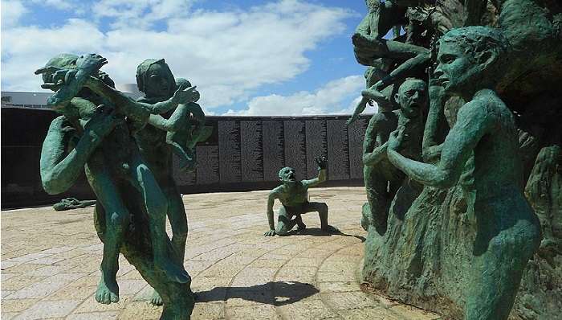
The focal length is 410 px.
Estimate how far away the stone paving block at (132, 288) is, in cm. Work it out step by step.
Edge pixels: (119, 286), (147, 284)
Real size ≈ 29.3 cm
Apparent size = √((147 - 119)² + (286 - 284)²) = 28 px
Distance = focal length × real size / apparent size = 410 × 29.3 / 28 = 429.0 cm
